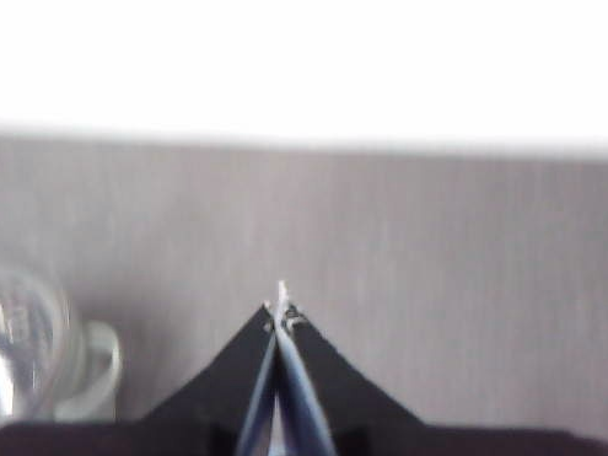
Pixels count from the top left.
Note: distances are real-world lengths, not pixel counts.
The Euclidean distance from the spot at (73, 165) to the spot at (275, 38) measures 0.36 m.
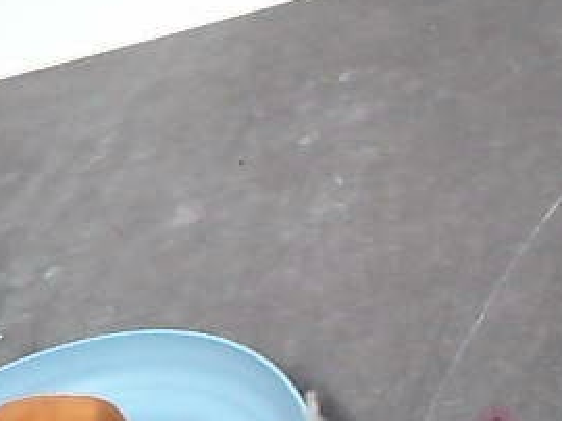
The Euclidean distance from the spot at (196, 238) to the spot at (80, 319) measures 0.07 m.
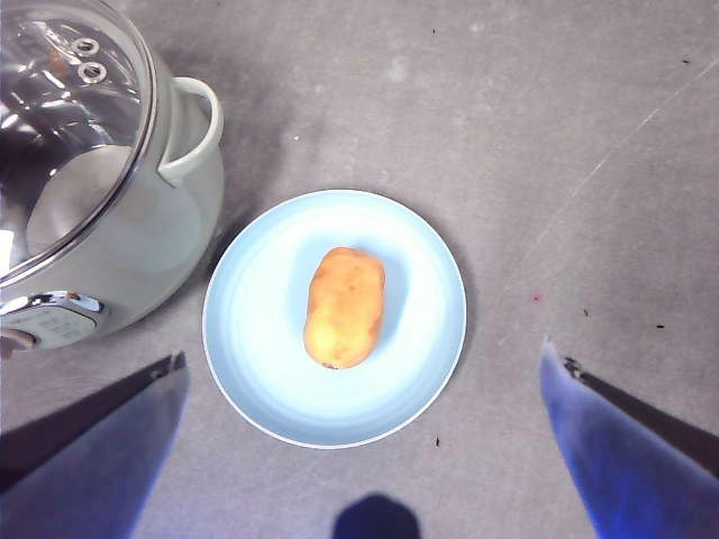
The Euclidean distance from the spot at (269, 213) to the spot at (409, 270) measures 0.12 m.
